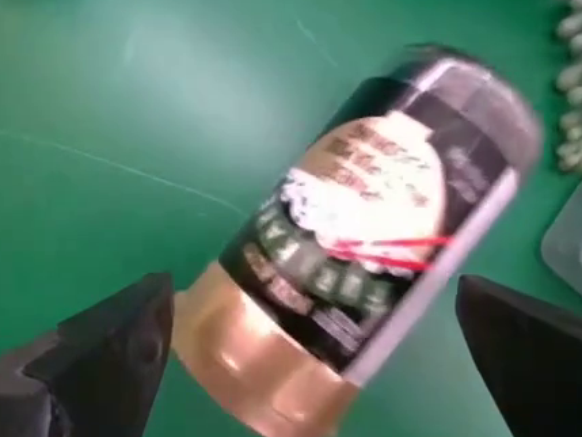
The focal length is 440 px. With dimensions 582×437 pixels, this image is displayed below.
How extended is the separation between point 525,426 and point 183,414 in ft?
0.399

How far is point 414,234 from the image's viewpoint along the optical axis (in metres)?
0.108

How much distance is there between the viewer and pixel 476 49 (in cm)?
17.4

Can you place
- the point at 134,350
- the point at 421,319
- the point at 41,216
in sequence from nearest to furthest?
the point at 134,350 → the point at 41,216 → the point at 421,319

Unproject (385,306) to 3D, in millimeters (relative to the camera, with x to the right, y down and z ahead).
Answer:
(23, 21, 109)

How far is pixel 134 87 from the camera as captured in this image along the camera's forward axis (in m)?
0.154

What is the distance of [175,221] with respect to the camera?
15.9 centimetres

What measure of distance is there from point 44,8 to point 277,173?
9.9 cm

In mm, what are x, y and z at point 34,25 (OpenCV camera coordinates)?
(-88, -66, 147)

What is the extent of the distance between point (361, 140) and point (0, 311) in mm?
136

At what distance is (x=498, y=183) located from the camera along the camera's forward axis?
0.370ft

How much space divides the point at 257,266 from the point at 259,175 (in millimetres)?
62

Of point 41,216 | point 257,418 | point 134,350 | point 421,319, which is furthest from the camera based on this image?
point 421,319

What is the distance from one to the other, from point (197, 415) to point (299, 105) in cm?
12.3

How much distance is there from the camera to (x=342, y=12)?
16.4 centimetres

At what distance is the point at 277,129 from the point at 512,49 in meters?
0.100

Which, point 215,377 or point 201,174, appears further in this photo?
point 201,174

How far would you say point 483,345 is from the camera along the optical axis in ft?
0.316

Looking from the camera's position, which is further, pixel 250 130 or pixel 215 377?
pixel 250 130

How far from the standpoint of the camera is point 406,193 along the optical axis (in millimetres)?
107

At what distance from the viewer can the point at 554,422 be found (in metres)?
0.077

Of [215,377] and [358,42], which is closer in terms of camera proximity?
[215,377]

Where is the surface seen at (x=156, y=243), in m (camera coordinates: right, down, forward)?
(-0.049, 0.009, 0.158)
